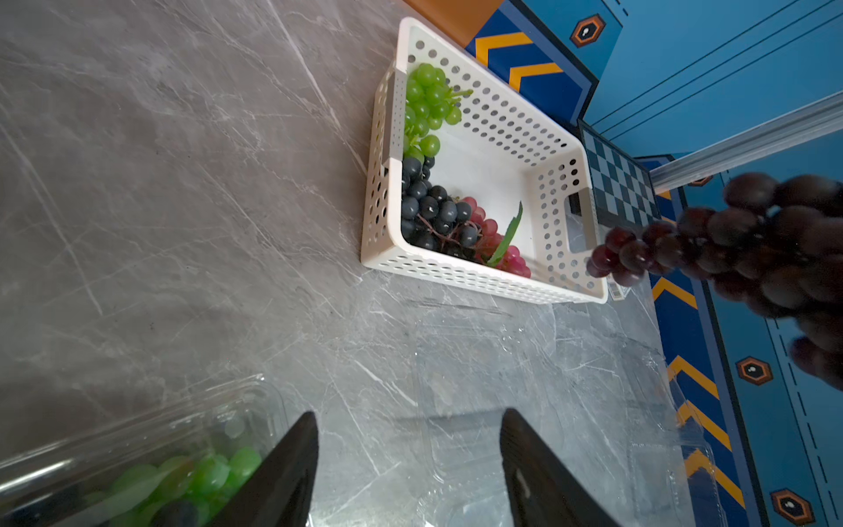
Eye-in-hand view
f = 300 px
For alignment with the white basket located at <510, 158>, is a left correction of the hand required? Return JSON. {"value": false}
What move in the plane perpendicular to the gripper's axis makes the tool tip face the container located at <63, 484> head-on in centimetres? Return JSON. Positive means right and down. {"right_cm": -18.1, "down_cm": 7.8}
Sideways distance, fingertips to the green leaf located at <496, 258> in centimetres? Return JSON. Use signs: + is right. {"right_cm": 8.3}
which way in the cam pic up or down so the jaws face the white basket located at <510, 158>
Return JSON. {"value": "up"}
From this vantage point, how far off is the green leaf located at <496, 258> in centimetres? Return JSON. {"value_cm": 29.2}
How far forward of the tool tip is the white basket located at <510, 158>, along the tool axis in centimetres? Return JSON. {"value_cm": 36.7}
